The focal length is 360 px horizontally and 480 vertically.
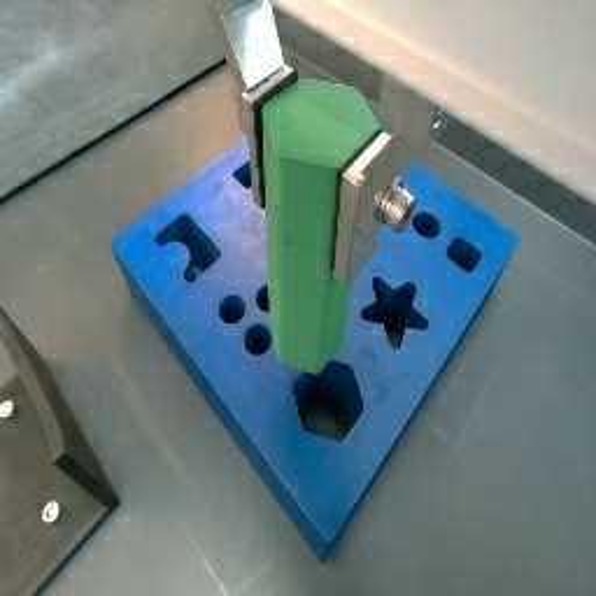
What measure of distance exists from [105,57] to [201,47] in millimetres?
120

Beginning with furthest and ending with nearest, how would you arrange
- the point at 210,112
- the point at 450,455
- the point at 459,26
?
the point at 210,112, the point at 450,455, the point at 459,26

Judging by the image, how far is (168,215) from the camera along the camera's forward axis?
0.297 metres

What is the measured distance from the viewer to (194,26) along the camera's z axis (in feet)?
1.549

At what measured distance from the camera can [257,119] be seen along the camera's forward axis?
128mm

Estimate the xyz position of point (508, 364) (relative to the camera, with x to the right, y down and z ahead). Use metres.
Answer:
(0.174, 0.040, 0.289)

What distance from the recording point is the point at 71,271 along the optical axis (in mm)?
334

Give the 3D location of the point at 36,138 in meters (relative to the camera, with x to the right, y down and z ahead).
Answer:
(-0.276, -0.129, 0.389)

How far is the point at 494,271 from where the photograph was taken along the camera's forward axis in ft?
0.884

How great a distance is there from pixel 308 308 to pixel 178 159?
12.32 inches

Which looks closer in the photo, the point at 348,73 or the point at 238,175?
the point at 238,175

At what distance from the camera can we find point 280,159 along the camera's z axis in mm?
115

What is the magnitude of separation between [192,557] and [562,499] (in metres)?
0.247

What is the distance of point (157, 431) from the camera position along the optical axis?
10.44 inches

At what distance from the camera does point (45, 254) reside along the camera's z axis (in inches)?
13.51

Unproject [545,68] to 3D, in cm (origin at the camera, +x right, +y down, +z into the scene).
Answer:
(4.4, -3.0, 6.3)

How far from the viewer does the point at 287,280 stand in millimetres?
146

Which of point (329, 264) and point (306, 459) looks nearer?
point (329, 264)

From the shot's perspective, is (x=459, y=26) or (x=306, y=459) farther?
(x=306, y=459)

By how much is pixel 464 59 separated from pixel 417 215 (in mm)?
240

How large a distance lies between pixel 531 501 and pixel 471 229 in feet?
0.501

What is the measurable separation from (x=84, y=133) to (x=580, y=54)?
46.6 cm

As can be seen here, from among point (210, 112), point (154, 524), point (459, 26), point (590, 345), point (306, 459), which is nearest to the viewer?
point (459, 26)
